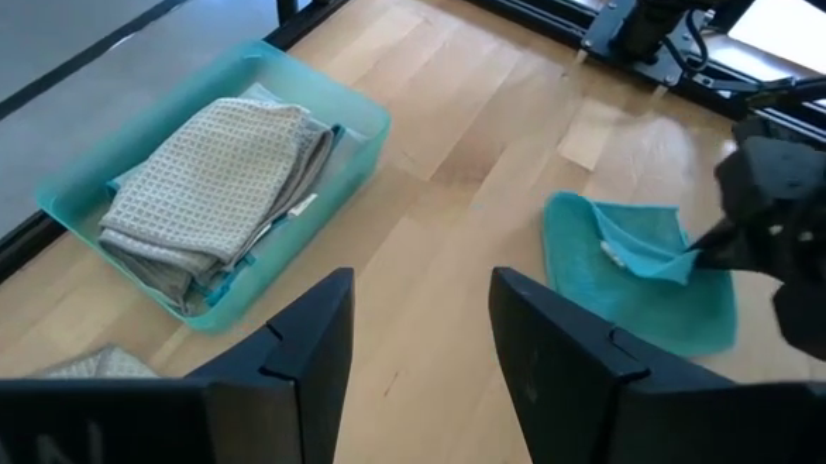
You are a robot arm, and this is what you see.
**Distance the end effector must still advance to come level with the teal towel at pixel (x=618, y=255) in cm?**
30.6

**Would the hand remain short of the small white tag at pixel (x=300, y=206) following a 40 cm forward move along its axis? (yes/no)**
No

